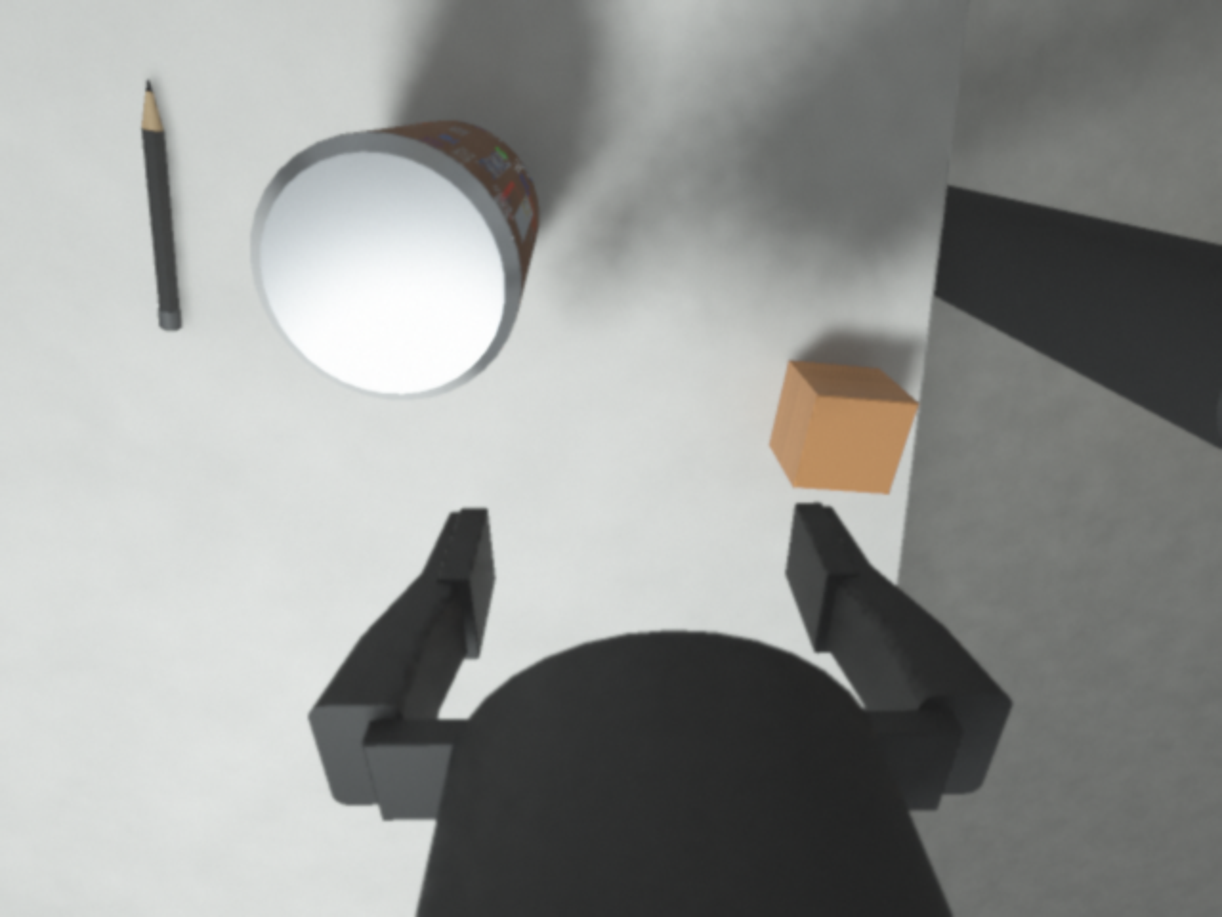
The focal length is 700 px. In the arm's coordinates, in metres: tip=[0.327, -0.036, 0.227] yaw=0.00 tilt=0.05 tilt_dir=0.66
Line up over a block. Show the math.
Block: pixel (841, 426)
Going straight down, the gripper lands at: (615, 379)
Gap right in the picture ≈ 0.090 m
Gap up in the picture ≈ -0.007 m
Picture right, in the arm's axes = (cos(yaw), sin(yaw)) = (cos(0.00), sin(0.00)) = (1.000, 0.000)
Picture up, in the arm's axes = (-sin(yaw), cos(yaw)) = (0.000, 1.000)
Move = gap right × picture right + gap up × picture up = 0.090 × (1.000, 0.000) + (-0.007) × (0.000, 1.000) = (0.090, -0.007) m
Goal = tip + move = (0.327, -0.036) + (0.090, -0.007) = (0.417, -0.043) m
Length of the move = √(0.090² + (-0.007)²) = 0.090 m
Lined up to begin with (within 0.02 m)? 0.090 ≥ 0.02, so no
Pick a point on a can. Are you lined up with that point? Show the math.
Can: pixel (398, 255)
Going straight down, the gripper lands at: (615, 379)
Gap right in the picture ≈ -0.059 m
Gap up in the picture ≈ 0.079 m
Picture right, in the arm's axes = (cos(yaw), sin(yaw)) = (cos(0.00), sin(0.00)) = (1.000, 0.000)
Picture up, in the arm's axes = (-sin(yaw), cos(yaw)) = (0.000, 1.000)
Move = gap right × picture right + gap up × picture up = -0.059 × (1.000, 0.000) + 0.079 × (0.000, 1.000) = (-0.059, 0.079) m
Goal = tip + move = (0.327, -0.036) + (-0.059, 0.079) = (0.268, 0.043) m
Length of the move = √((-0.059)² + 0.079²) = 0.099 m
Lined up (within 0.02 m)? 0.099 ≥ 0.02, so no
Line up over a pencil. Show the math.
Pencil: pixel (161, 214)
Going straight down, the gripper lands at: (615, 379)
Gap right in the picture ≈ -0.174 m
Gap up in the picture ≈ 0.074 m
Picture right, in the arm's axes = (cos(yaw), sin(yaw)) = (cos(0.00), sin(0.00)) = (1.000, 0.000)
Picture up, in the arm's axes = (-sin(yaw), cos(yaw)) = (0.000, 1.000)
Move = gap right × picture right + gap up × picture up = -0.174 × (1.000, 0.000) + 0.074 × (0.000, 1.000) = (-0.174, 0.074) m
Goal = tip + move = (0.327, -0.036) + (-0.174, 0.074) = (0.153, 0.038) m
Length of the move = √((-0.174)² + 0.074²) = 0.189 m
Lined up to begin with (within 0.02 m)? 0.189 ≥ 0.02, so no
